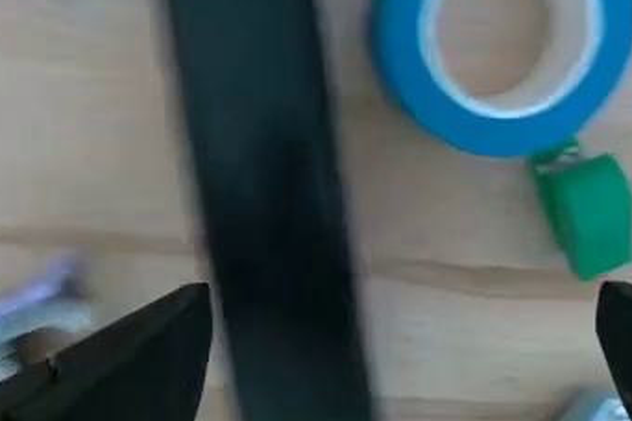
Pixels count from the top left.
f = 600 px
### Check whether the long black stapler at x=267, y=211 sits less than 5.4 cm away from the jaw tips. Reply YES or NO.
YES

